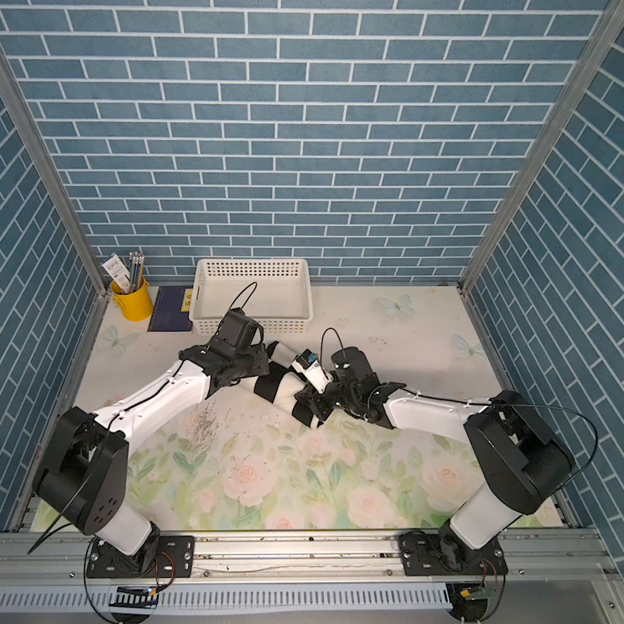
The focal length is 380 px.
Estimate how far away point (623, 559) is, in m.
0.724
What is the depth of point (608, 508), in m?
0.756
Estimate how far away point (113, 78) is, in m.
0.808
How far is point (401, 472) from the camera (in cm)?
86.2
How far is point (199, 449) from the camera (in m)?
0.890
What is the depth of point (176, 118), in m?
0.868
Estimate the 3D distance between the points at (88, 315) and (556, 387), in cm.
128.4
